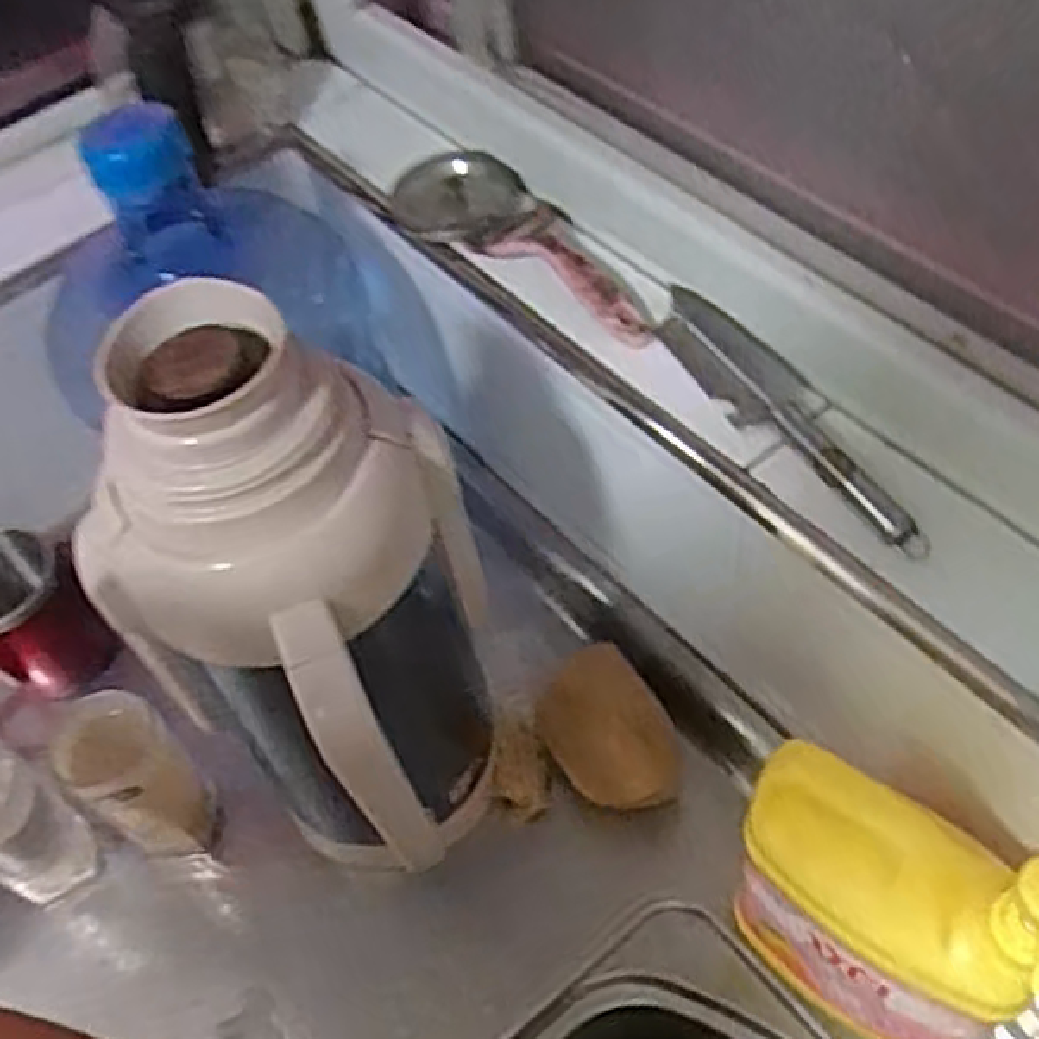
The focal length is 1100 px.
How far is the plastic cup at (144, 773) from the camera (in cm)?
70.6
